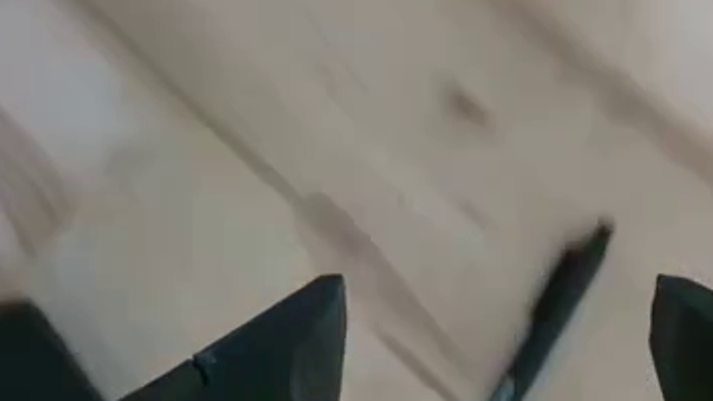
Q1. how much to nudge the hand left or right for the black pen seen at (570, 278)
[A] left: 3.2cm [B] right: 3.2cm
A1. [B] right: 3.2cm

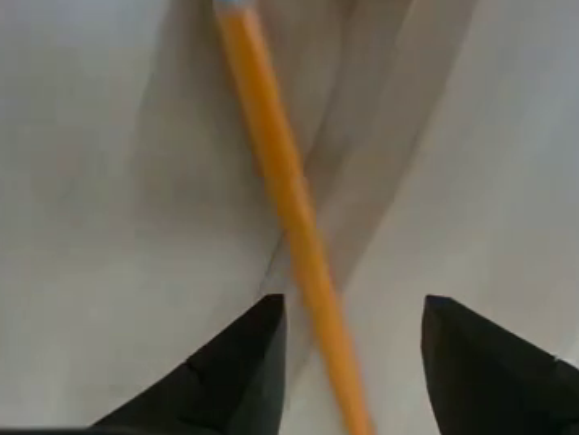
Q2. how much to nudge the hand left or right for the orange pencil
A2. Left: 1.9cm.

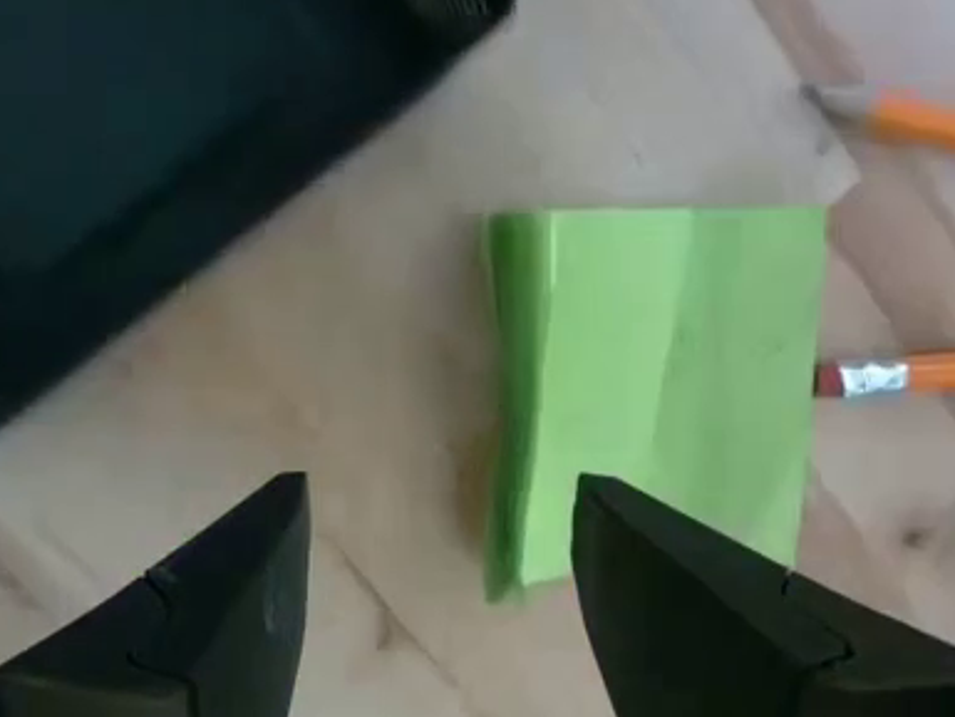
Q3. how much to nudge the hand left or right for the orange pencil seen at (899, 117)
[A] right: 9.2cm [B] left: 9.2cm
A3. [A] right: 9.2cm

